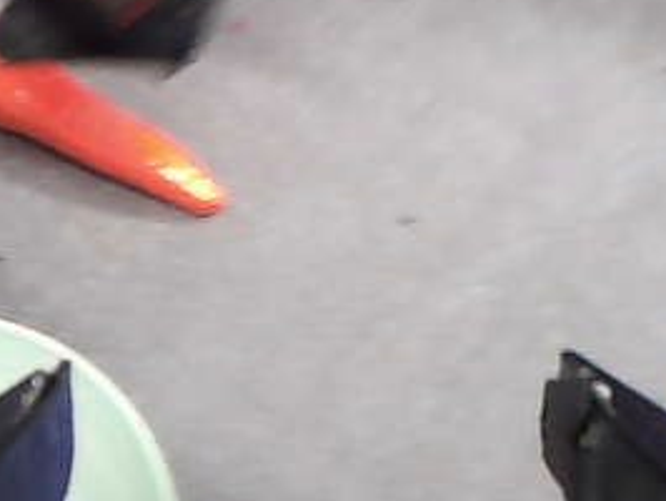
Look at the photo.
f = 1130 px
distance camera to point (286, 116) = 49.7 centimeters.
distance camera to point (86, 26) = 31.2 centimeters.
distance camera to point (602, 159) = 49.2 centimeters.
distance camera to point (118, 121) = 46.3 centimeters.
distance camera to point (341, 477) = 40.7 centimeters.
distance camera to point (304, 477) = 40.6 centimeters.
